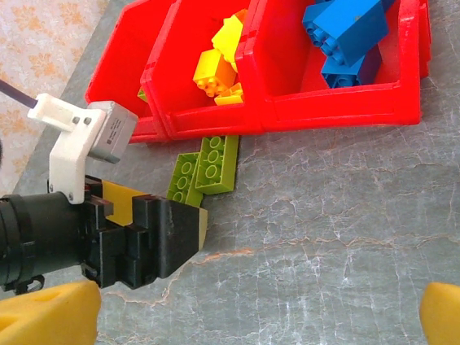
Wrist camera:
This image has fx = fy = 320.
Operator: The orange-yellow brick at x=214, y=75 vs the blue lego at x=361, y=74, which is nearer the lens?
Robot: the blue lego
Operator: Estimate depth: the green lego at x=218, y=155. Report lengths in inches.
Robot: about 11.9in
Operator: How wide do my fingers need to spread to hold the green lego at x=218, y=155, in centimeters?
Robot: about 3.6cm
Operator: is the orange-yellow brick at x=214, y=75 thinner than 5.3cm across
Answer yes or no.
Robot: yes
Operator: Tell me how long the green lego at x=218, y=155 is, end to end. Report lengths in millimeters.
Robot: about 55mm
